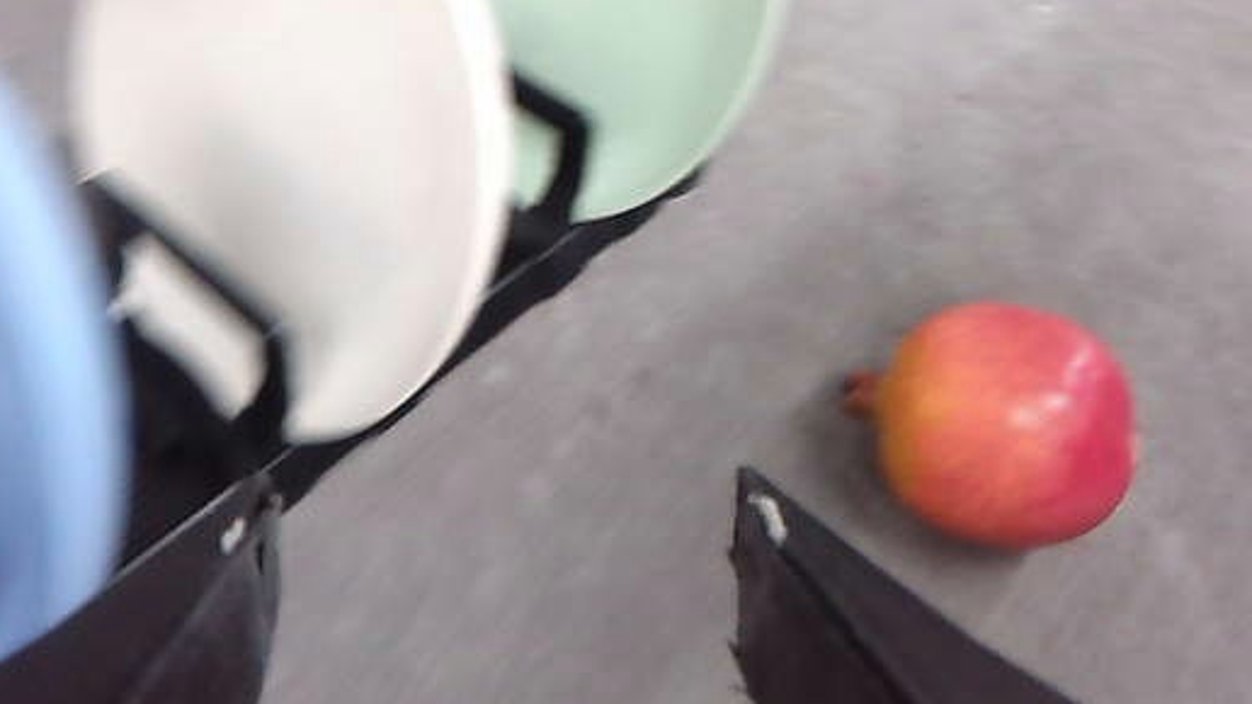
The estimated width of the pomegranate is 0.083 metres.
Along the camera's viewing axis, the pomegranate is 0.345 metres out.
